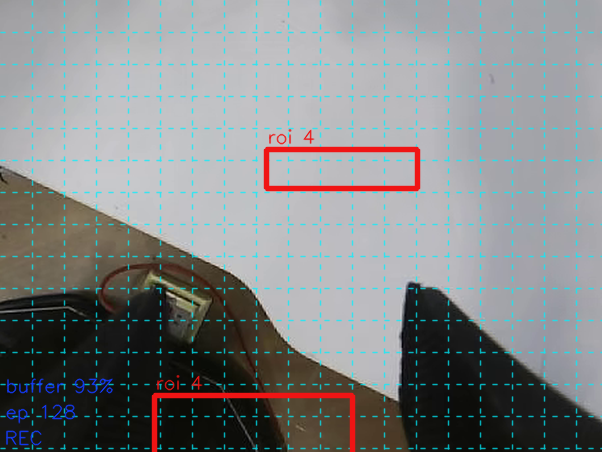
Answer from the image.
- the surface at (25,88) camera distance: 0.40 m
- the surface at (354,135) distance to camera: 0.39 m
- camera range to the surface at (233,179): 0.39 m
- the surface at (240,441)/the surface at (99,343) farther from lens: The surface at (240,441)
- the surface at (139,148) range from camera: 0.39 m
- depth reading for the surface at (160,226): 0.39 m
